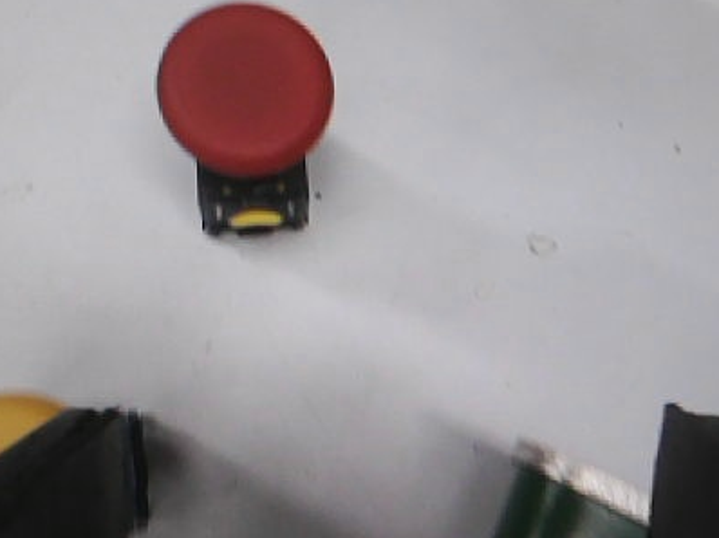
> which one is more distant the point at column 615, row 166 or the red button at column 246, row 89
point at column 615, row 166
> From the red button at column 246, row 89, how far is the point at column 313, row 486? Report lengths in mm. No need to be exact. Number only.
116
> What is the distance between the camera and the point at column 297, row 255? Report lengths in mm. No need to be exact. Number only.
265
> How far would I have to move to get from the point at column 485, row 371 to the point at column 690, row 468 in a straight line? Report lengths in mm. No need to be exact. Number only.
156
